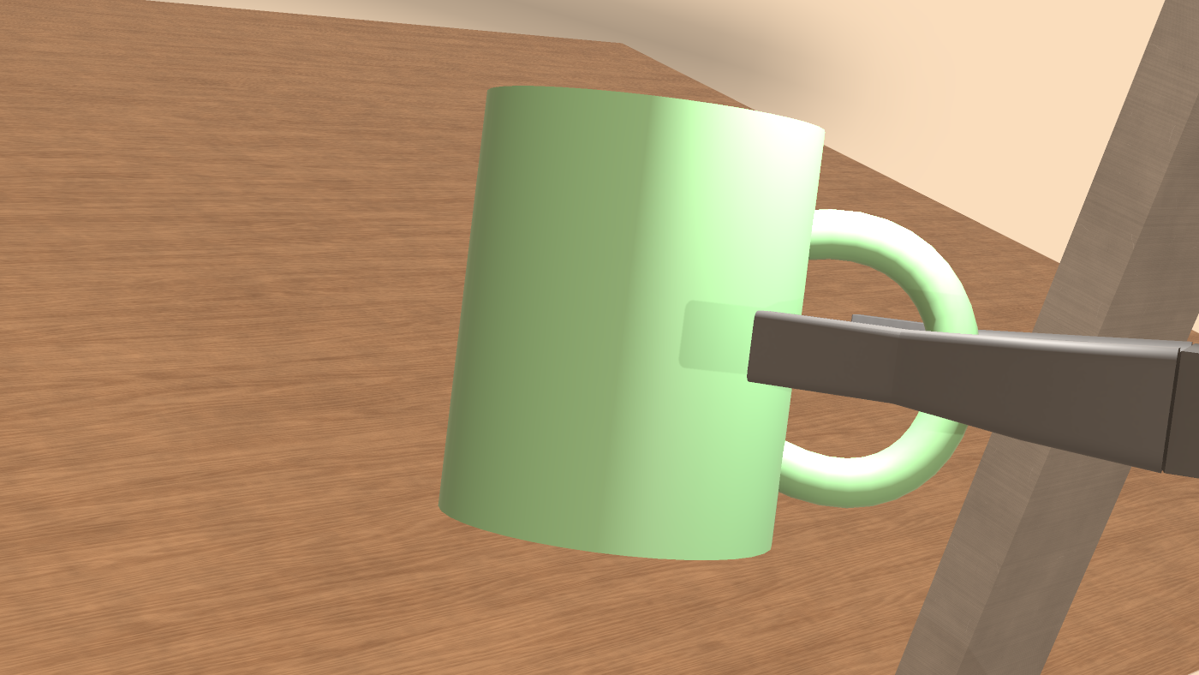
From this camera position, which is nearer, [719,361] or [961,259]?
[719,361]

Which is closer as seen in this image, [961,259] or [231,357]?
[231,357]

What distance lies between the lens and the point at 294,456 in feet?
7.964

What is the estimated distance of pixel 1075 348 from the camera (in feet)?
0.786

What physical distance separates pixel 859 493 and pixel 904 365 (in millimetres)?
66

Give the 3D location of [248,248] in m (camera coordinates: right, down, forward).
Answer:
(-0.673, -0.170, 3.139)

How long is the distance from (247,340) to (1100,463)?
177.6 cm

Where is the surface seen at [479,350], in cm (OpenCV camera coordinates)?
(-2.3, 0.3, 31.2)

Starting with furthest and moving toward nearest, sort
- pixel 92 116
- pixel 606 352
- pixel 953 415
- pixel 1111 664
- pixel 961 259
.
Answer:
pixel 961 259 > pixel 92 116 > pixel 1111 664 > pixel 606 352 > pixel 953 415

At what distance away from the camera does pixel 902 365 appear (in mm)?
264

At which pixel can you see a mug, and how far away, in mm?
[656,327], 296 mm

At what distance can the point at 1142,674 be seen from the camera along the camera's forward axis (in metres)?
2.527

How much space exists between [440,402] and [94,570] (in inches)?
32.40

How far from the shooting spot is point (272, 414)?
2.535 meters

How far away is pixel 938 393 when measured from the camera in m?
0.257

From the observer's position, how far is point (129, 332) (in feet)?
8.732

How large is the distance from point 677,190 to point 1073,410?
0.087 m

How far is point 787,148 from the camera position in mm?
305
